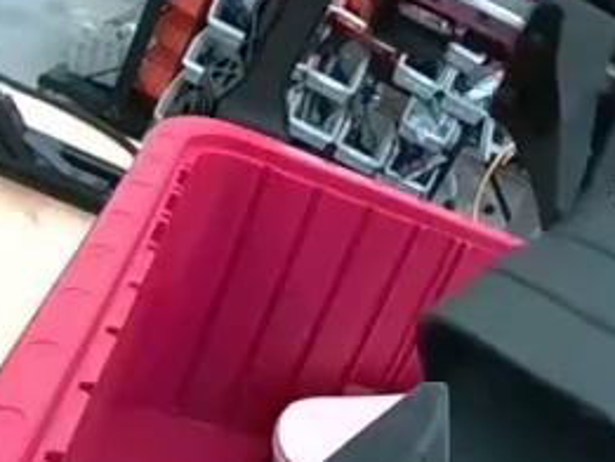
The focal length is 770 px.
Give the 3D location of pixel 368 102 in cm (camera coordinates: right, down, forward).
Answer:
(19.1, -38.3, 233.2)

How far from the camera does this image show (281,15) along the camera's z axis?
2.097 feet

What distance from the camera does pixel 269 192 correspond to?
1.577 ft

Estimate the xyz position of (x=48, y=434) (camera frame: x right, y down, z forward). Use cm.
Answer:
(-6.7, 5.5, 21.9)

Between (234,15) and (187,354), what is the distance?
2.00 meters

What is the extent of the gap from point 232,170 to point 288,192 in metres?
0.04

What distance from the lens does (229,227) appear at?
0.49 m

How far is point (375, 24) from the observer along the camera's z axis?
31.2 centimetres

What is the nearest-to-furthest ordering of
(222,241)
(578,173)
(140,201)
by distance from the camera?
(578,173) < (140,201) < (222,241)

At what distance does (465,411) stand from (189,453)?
385 millimetres

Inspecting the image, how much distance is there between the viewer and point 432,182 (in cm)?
245.4

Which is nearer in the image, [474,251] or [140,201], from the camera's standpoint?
[140,201]

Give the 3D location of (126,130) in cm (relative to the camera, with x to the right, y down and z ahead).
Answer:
(-59.1, -33.4, 280.6)

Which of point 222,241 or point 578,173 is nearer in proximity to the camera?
point 578,173

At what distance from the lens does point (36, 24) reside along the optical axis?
3.32 meters

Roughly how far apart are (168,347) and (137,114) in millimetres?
2363

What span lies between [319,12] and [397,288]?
0.25 meters

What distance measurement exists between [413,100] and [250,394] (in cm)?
186.1

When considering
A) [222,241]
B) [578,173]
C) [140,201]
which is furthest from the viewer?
[222,241]

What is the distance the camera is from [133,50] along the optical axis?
2.72 m

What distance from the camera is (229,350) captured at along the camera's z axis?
0.53 m

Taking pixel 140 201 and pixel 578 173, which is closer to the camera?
pixel 578 173

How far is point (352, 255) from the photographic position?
502 mm
